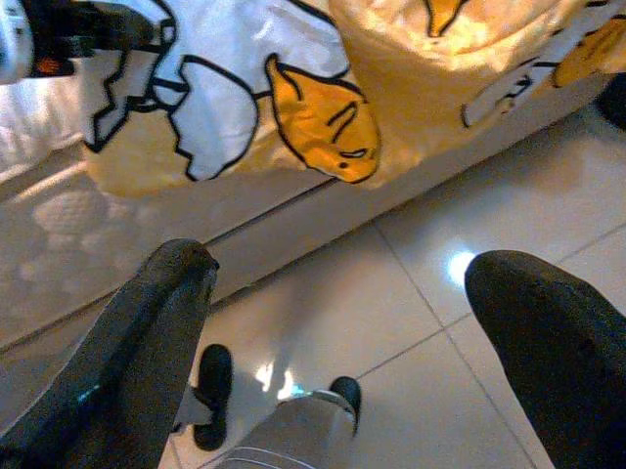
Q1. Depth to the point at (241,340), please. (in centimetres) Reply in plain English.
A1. About 76.9 centimetres.

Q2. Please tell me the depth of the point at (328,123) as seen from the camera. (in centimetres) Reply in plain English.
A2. 39.0 centimetres from the camera.

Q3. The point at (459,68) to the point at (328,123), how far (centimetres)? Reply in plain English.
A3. roughly 13.5 centimetres

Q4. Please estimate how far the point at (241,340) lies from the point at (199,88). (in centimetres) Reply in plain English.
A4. Just about 54.3 centimetres.

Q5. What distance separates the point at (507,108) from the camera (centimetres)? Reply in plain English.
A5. Close to 55.9 centimetres.

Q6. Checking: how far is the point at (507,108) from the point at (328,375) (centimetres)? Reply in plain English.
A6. Just about 52.8 centimetres.

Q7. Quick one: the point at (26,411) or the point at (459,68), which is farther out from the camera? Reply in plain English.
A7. The point at (459,68), I'd say.

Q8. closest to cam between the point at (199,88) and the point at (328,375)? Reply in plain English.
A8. The point at (199,88) is the nearer one.

